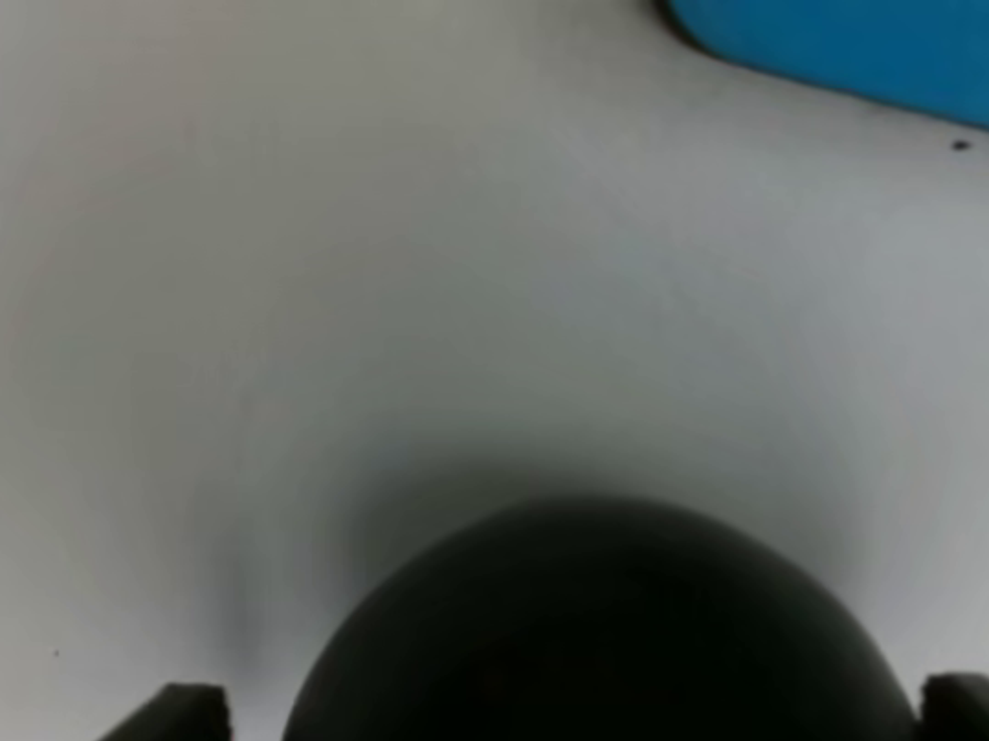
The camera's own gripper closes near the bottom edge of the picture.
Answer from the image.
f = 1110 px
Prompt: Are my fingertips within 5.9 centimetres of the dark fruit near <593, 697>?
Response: yes

